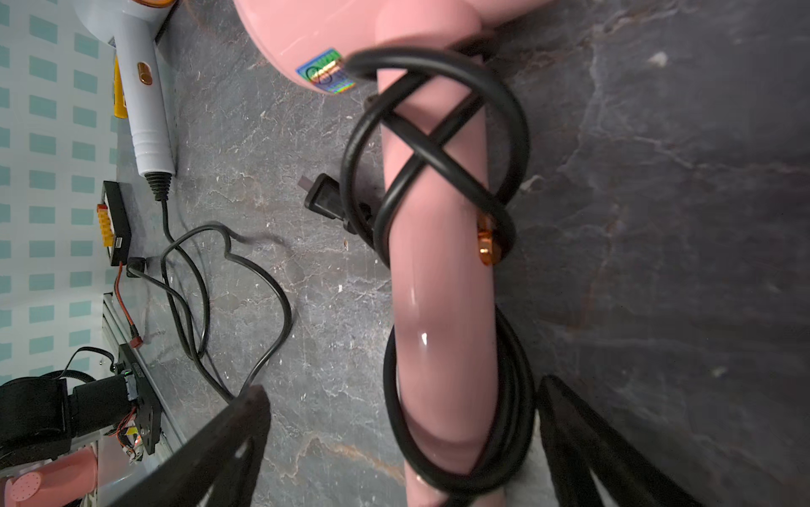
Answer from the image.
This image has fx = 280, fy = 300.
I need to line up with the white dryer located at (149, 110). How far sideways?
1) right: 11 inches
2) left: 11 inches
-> 2) left: 11 inches
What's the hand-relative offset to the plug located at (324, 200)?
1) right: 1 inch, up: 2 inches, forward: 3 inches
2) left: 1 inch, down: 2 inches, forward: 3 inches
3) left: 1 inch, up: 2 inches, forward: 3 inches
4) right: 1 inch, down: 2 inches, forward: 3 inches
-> 3) left: 1 inch, up: 2 inches, forward: 3 inches
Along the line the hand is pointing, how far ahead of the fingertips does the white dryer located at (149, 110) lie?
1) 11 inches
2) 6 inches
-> 1) 11 inches
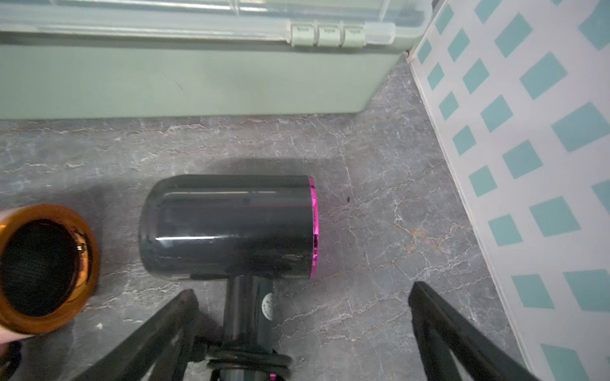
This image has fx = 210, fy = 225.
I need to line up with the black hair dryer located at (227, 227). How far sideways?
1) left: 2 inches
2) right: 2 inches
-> 1) left: 2 inches
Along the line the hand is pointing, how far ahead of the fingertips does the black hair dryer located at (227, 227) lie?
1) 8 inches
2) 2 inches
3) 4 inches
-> 2) 2 inches
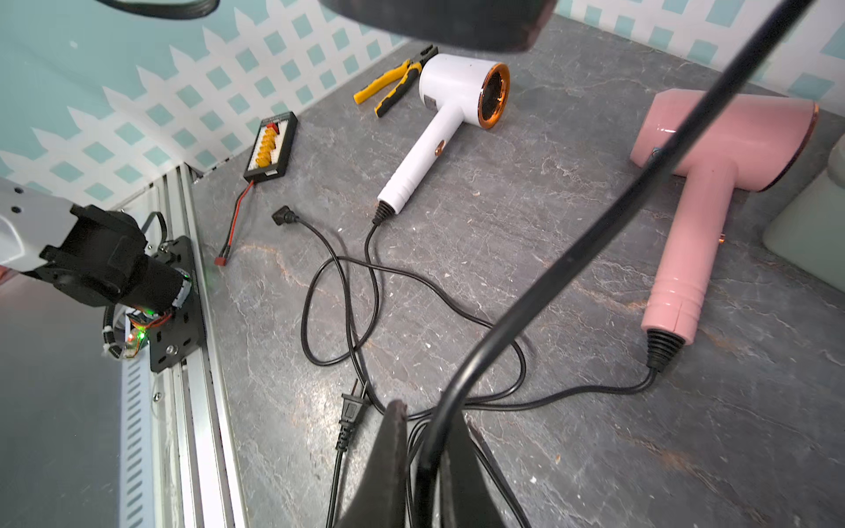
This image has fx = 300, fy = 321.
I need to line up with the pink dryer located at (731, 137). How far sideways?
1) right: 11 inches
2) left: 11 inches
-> 1) right: 11 inches
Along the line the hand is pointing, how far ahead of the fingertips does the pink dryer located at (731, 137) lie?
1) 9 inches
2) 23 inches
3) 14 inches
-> 1) 9 inches
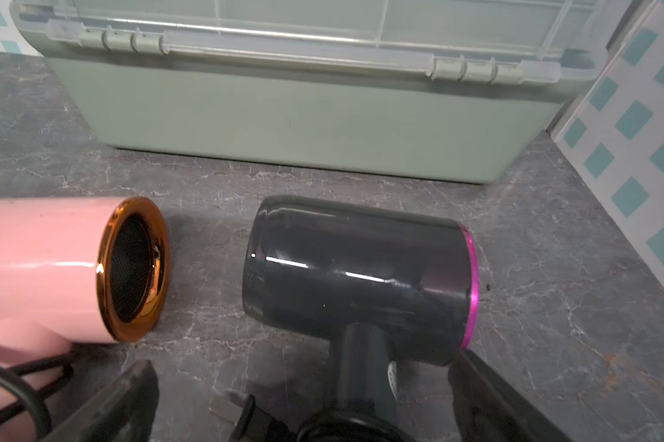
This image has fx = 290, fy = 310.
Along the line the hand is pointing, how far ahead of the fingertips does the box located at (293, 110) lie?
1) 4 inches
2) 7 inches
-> 2) 7 inches
